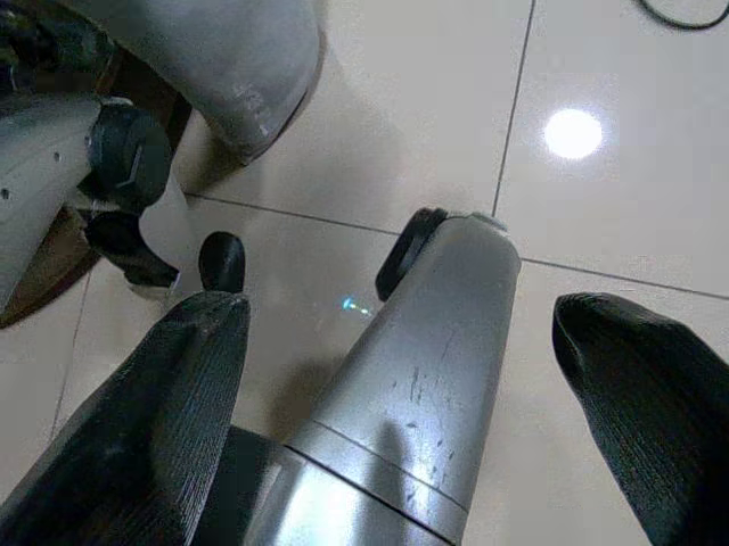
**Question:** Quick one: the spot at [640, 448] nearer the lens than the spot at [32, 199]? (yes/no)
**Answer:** yes

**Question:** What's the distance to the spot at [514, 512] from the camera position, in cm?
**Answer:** It's about 59.5 centimeters away.

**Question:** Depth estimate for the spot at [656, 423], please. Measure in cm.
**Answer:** Roughly 7.0 centimeters from the viewpoint.

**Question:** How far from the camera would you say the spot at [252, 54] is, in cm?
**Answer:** Maybe 48.4 centimeters.

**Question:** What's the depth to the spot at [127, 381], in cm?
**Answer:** It's roughly 6.5 centimeters from the lens.

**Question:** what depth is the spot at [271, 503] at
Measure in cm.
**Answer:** Maybe 13.4 centimeters.

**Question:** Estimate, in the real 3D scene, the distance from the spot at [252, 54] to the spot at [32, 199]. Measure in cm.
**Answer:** It's about 28.7 centimeters.

